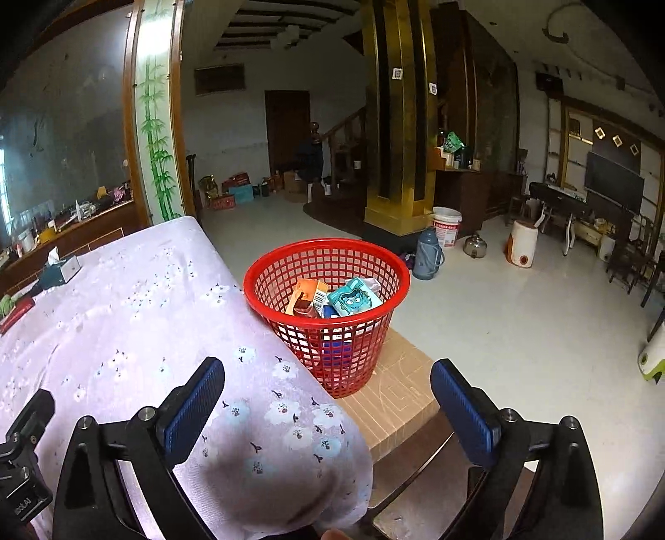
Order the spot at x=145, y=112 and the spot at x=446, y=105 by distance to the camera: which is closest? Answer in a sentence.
Between the spot at x=145, y=112 and the spot at x=446, y=105, the lens is nearest to the spot at x=145, y=112.
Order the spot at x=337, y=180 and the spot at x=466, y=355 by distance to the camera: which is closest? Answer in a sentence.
Between the spot at x=337, y=180 and the spot at x=466, y=355, the lens is nearest to the spot at x=466, y=355.
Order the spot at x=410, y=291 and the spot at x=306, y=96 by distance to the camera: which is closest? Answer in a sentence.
Between the spot at x=410, y=291 and the spot at x=306, y=96, the lens is nearest to the spot at x=410, y=291.
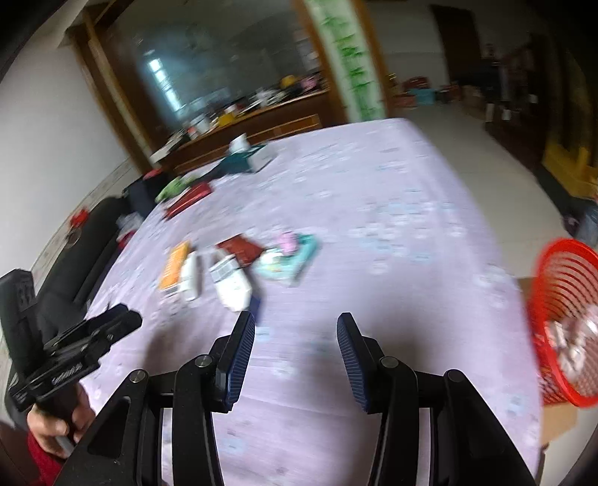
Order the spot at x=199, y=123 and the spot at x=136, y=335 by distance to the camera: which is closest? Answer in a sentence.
Between the spot at x=199, y=123 and the spot at x=136, y=335, the lens is nearest to the spot at x=136, y=335.
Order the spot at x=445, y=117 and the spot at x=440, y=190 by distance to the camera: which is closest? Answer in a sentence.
Between the spot at x=445, y=117 and the spot at x=440, y=190, the lens is nearest to the spot at x=440, y=190.
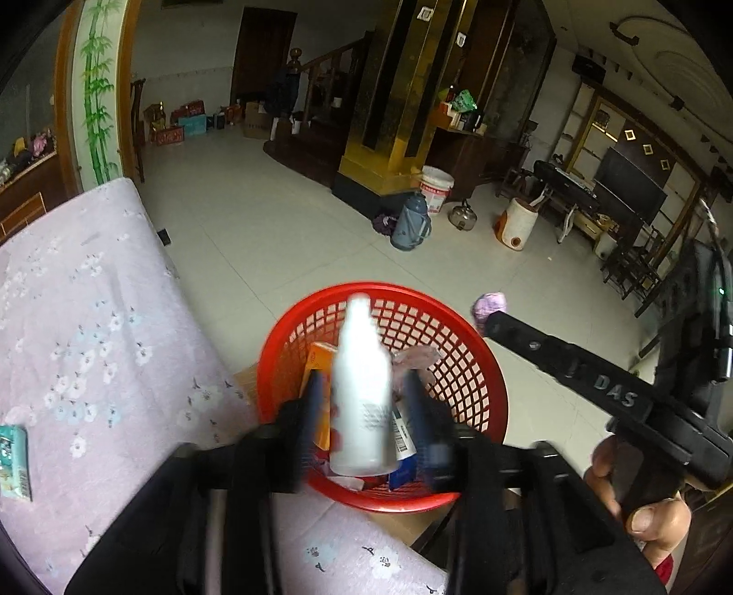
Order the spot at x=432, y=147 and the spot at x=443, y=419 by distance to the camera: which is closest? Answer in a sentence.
Between the spot at x=432, y=147 and the spot at x=443, y=419, the lens is nearest to the spot at x=443, y=419.
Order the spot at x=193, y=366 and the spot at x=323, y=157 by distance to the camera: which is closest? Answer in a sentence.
Between the spot at x=193, y=366 and the spot at x=323, y=157, the lens is nearest to the spot at x=193, y=366.
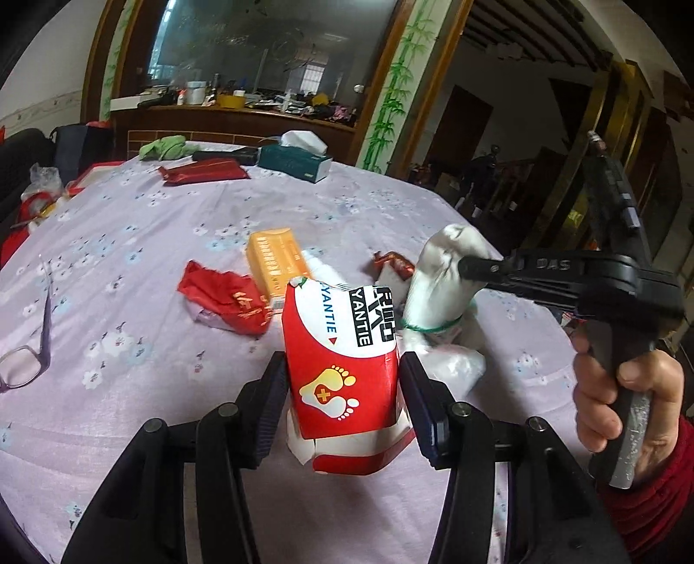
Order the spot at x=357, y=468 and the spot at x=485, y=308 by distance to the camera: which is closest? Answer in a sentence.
Between the spot at x=357, y=468 and the spot at x=485, y=308, the lens is nearest to the spot at x=357, y=468.
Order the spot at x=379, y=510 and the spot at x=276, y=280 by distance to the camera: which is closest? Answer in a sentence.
Between the spot at x=379, y=510 and the spot at x=276, y=280, the lens is nearest to the spot at x=379, y=510.
